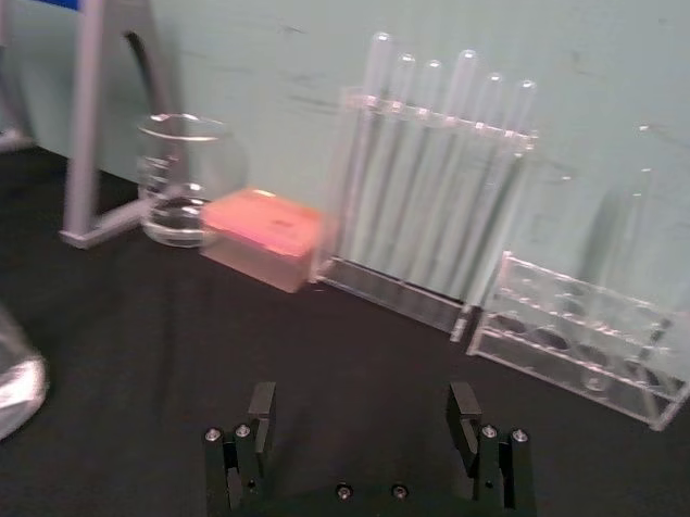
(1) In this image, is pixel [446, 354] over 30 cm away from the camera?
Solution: Yes
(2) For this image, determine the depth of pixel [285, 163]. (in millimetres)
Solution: 470
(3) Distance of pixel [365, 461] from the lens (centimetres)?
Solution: 26.8
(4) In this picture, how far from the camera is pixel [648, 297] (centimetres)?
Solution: 37.8
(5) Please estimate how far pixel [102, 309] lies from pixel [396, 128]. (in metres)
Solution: 0.299
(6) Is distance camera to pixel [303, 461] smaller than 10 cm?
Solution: No
